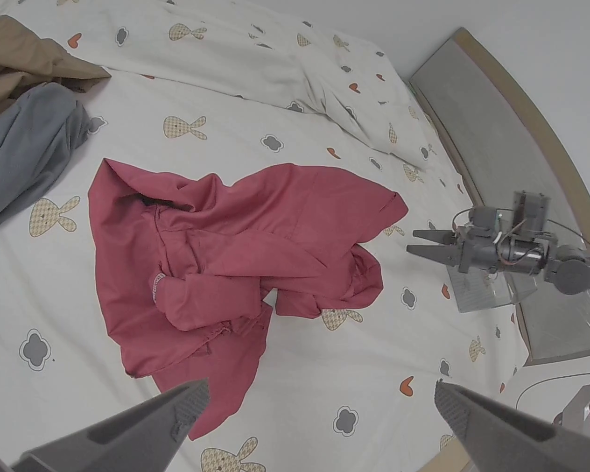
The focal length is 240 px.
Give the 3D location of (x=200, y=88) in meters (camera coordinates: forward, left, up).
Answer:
(0.476, 0.207, 0.323)

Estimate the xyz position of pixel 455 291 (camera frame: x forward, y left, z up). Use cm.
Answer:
(53.4, -41.3, -13.5)

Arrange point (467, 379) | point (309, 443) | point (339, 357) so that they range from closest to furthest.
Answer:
1. point (309, 443)
2. point (339, 357)
3. point (467, 379)

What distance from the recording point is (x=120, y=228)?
236 mm

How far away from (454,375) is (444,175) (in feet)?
2.298

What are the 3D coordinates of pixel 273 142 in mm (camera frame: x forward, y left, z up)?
(489, 45, 193)

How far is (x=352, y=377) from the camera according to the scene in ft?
1.101

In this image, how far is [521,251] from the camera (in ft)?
0.887

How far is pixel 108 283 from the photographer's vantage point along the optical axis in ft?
0.734

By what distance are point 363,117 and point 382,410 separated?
661 mm

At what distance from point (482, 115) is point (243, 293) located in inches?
45.48

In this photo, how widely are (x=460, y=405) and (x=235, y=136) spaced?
498 mm

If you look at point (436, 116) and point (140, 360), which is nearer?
point (140, 360)

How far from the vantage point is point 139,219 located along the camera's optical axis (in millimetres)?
255

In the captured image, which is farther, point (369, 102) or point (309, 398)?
point (369, 102)

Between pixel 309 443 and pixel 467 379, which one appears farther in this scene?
pixel 467 379

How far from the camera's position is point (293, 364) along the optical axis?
31.3cm

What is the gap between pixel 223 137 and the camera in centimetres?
44.2

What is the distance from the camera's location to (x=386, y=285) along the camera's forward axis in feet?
1.470

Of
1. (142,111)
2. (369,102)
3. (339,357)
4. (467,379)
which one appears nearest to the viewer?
(339,357)

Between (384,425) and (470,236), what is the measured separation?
342 mm

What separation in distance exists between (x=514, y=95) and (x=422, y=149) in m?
0.598

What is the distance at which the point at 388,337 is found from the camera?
397mm
